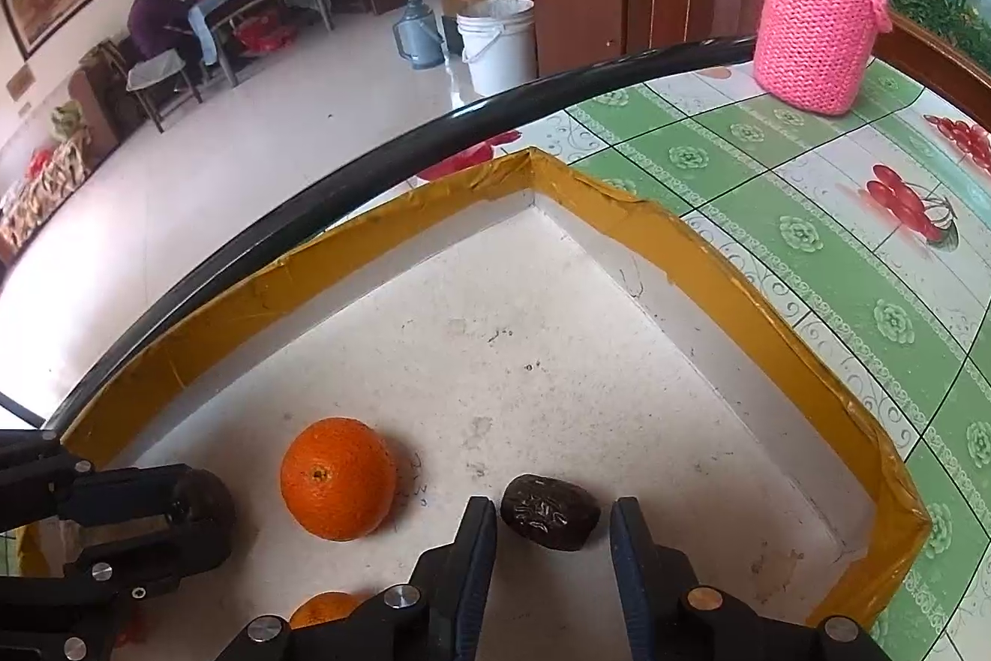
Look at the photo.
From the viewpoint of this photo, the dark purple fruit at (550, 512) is 12 centimetres away.
